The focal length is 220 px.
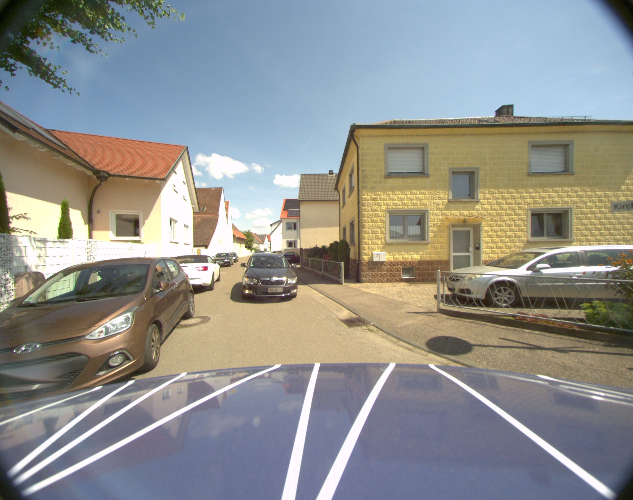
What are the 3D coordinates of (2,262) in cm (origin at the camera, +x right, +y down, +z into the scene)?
(-572, 18, 403)

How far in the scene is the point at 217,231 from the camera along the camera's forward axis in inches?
1078

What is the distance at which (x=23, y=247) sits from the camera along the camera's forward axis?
4507 mm

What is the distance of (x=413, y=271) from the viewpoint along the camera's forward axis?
32.1 ft

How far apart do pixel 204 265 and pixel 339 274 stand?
20.0 feet

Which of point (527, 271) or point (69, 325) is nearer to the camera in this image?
point (69, 325)

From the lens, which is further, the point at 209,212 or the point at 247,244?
the point at 247,244

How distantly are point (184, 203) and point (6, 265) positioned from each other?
41.6ft

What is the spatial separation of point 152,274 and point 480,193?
462 inches

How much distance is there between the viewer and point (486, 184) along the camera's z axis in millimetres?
9520

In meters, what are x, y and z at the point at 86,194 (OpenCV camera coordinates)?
(-10.50, -2.65, 10.10)

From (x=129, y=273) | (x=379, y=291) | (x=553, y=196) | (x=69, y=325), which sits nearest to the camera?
(x=69, y=325)

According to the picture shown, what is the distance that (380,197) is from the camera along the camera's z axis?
31.3 feet

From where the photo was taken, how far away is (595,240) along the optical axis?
31.4ft

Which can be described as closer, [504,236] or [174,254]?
[504,236]

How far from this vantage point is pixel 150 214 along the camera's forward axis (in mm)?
10934

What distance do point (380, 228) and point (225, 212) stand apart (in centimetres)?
3034

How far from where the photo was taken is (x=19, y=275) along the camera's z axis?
4424 millimetres

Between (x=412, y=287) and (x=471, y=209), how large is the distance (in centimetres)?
433

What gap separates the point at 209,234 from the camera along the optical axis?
80.6 ft

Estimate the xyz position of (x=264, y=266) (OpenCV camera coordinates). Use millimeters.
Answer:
(-2197, 584, 9248)

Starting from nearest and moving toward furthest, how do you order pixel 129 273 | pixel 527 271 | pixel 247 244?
1. pixel 129 273
2. pixel 527 271
3. pixel 247 244

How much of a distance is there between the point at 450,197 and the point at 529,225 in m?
3.60
